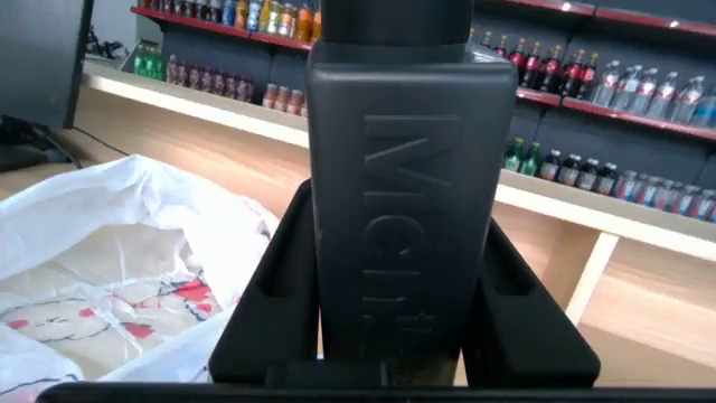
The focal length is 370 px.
distance camera the dark bottle seen at (549,167)
Answer in a sentence.
Answer:
The camera's distance to the dark bottle seen at (549,167) comes out to 170.9cm.
distance camera the spot at (333,138)
Answer in a sentence.
Answer:
The camera's distance to the spot at (333,138) comes out to 6.2cm.
distance camera the spot at (57,151)
Answer in a sentence.
Answer:
The camera's distance to the spot at (57,151) comes out to 66.8cm.
distance camera the spot at (690,171)
Answer in a sentence.
Answer:
The camera's distance to the spot at (690,171) comes out to 174.4cm.
distance camera the spot at (385,287)
Answer in a sentence.
Answer:
The camera's distance to the spot at (385,287) comes out to 7.7cm.
distance camera the spot at (397,151)
Answer in a sentence.
Answer:
The camera's distance to the spot at (397,151) comes out to 6.3cm.
Which of the spot at (58,299) and the spot at (590,38) is at the greater distance from the camera? Answer in a sentence.
Answer:
As for the spot at (58,299) and the spot at (590,38), the farther away is the spot at (590,38).
